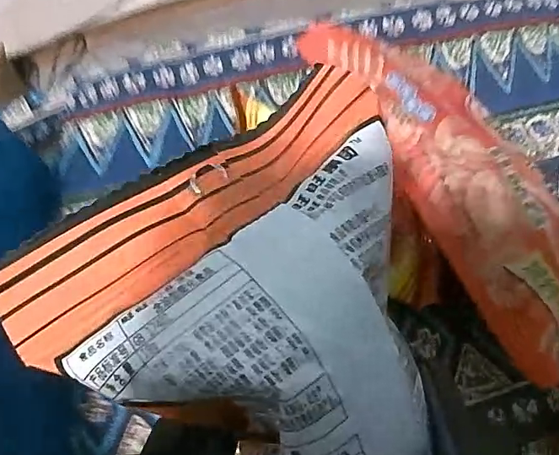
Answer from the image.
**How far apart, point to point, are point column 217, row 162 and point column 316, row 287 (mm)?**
37 millimeters.

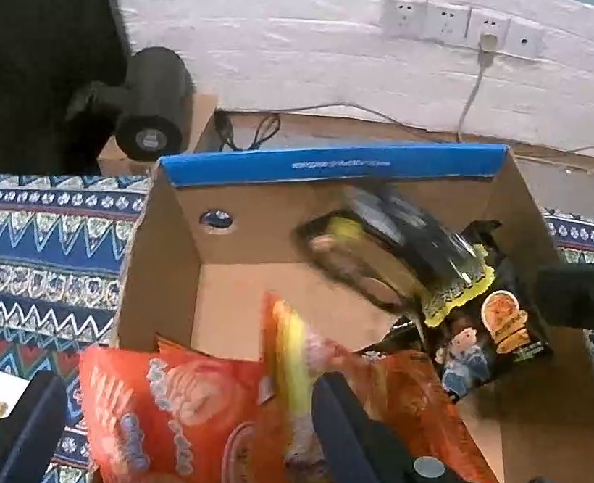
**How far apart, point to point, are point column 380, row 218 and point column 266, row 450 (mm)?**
138 millimeters.

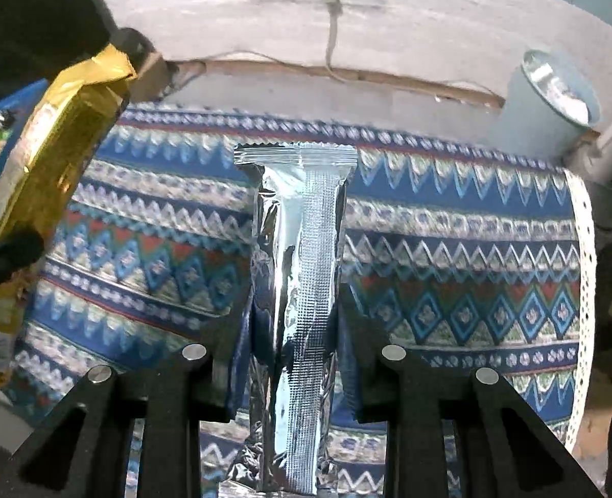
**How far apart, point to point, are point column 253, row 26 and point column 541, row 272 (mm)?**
852 millimeters.

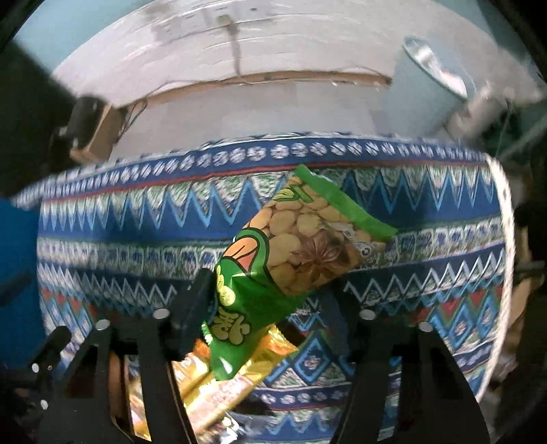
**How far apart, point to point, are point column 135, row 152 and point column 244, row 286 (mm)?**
772 millimeters.

